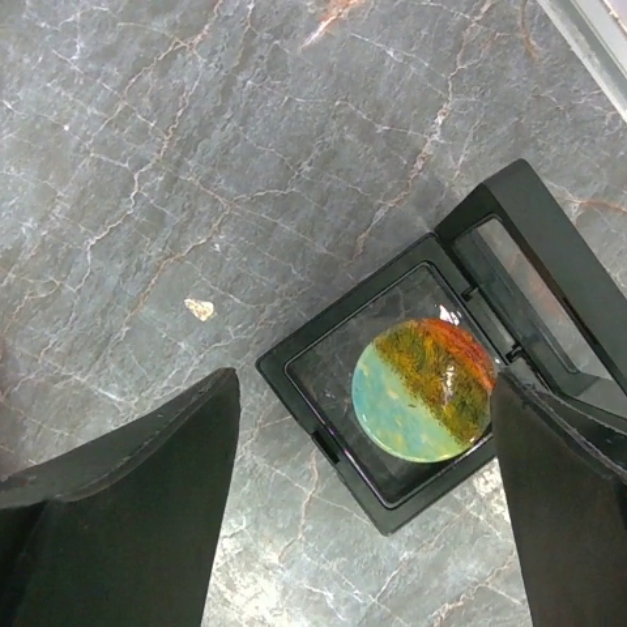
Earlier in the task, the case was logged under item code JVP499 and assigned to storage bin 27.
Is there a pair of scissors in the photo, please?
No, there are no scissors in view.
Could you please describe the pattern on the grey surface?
It has a marbled, stone-like pattern with pale and brownish veins running across it.
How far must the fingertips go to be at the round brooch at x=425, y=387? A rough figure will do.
Right now, the round brooch at x=425, y=387 is 28 millimeters from the gripper tips.
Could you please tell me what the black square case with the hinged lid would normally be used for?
Holding or displaying a small item
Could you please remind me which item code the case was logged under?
Item code JVP499
